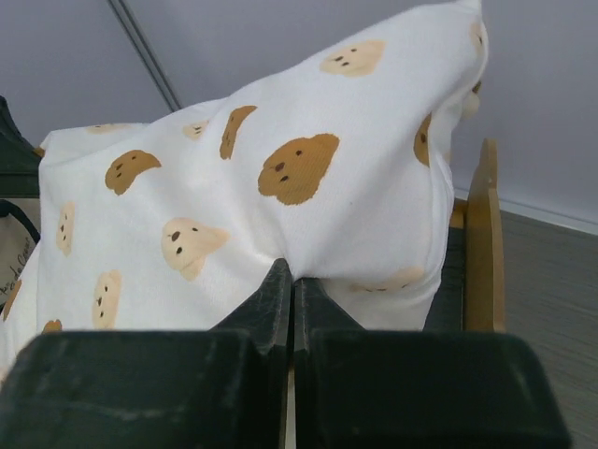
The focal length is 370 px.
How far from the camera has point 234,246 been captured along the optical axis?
174 mm

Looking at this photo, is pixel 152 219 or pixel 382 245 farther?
pixel 152 219

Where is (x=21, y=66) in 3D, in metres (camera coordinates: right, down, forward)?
(-0.532, -0.300, 0.692)

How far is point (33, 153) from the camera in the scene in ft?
1.117

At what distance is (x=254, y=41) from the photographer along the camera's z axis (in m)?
0.697

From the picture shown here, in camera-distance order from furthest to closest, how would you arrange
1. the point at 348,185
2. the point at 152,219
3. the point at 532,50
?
the point at 532,50 > the point at 152,219 > the point at 348,185

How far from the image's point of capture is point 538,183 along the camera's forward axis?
25.04 inches

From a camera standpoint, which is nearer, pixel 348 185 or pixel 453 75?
pixel 348 185

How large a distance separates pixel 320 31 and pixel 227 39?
0.218 m

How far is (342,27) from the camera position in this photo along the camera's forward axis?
584 millimetres

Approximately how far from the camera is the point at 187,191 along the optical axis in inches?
8.13

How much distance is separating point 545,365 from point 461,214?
0.247 metres

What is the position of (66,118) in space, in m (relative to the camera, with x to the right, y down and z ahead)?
(-0.507, -0.229, 0.786)

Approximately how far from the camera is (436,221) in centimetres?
16.2

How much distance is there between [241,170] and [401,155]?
7.6 cm

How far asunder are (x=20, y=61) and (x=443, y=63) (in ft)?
2.706

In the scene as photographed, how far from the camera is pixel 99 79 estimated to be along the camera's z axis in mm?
816
